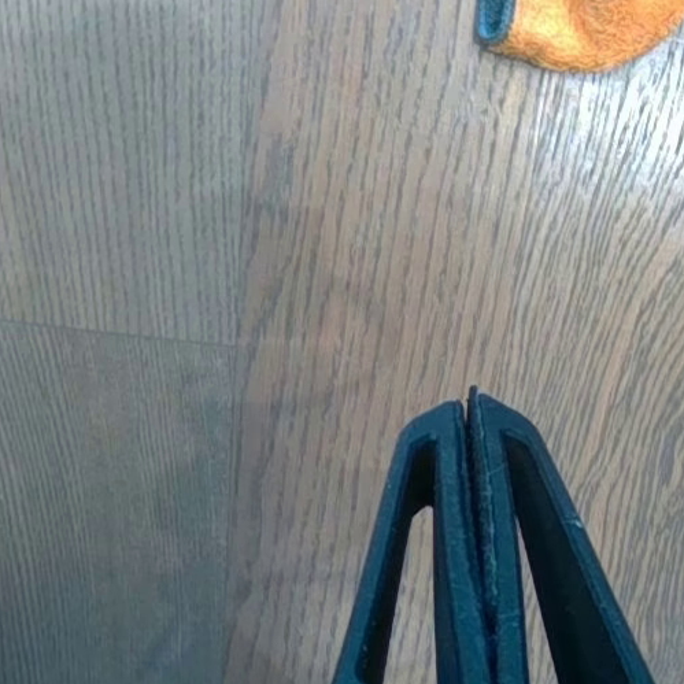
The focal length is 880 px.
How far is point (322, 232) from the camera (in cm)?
40.3
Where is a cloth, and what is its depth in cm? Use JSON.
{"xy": [565, 17], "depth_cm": 35.2}
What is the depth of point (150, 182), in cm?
39.6
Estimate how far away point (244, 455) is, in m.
0.443
